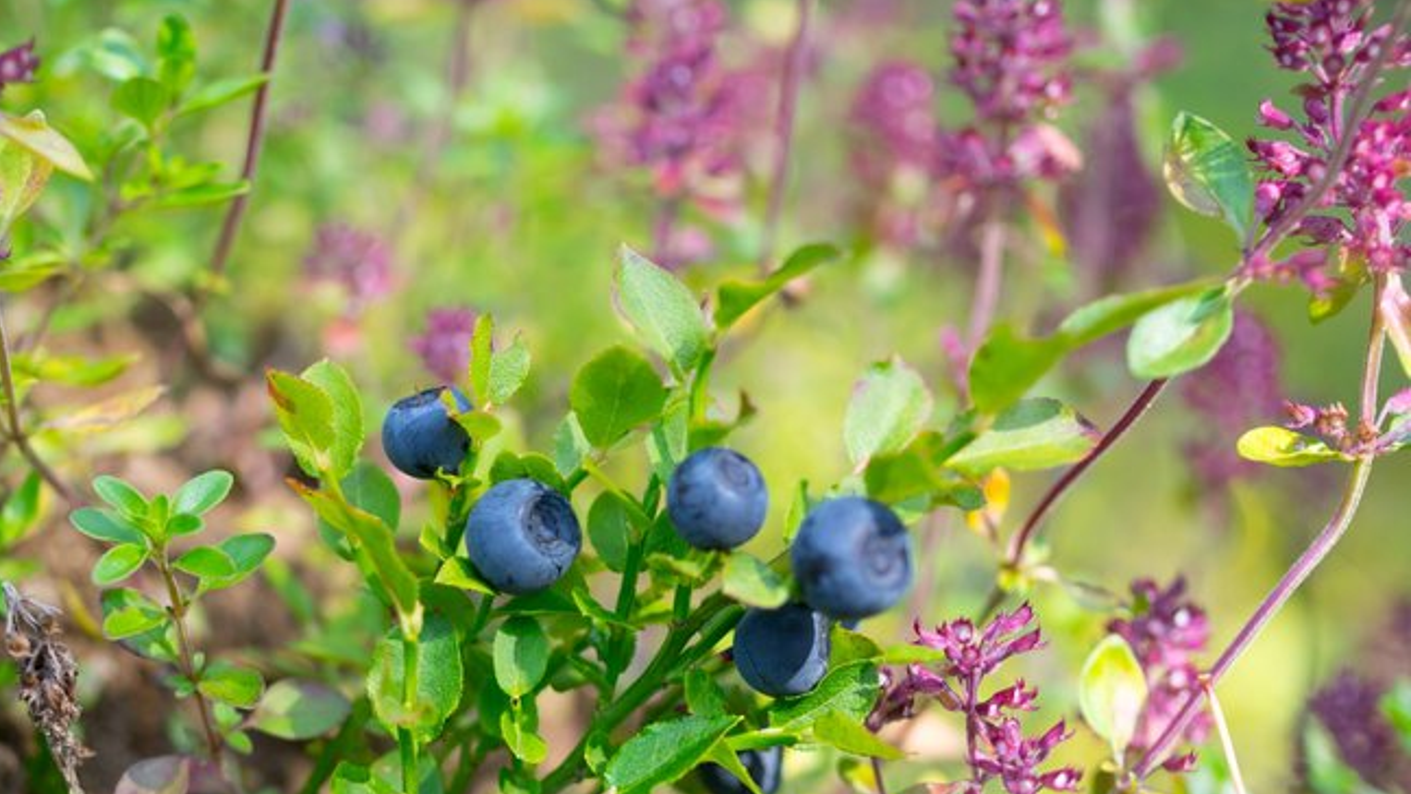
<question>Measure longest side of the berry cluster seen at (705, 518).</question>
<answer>about 36 mm</answer>
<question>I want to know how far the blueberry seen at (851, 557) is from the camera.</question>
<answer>about 138 mm</answer>
